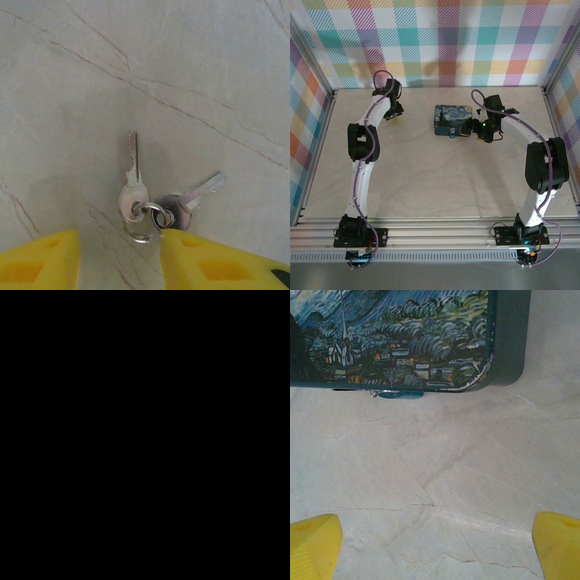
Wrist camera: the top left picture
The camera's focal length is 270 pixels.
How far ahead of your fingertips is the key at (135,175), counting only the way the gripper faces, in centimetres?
1.2
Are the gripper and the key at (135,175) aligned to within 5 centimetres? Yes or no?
Yes
